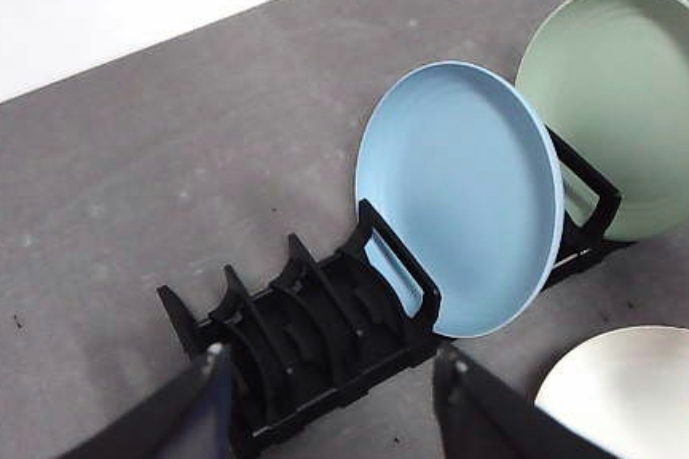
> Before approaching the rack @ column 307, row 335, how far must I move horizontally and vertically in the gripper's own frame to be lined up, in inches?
Left by 0.8 inches and down by 8.3 inches.
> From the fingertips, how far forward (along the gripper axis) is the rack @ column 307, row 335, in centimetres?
38.5 centimetres.
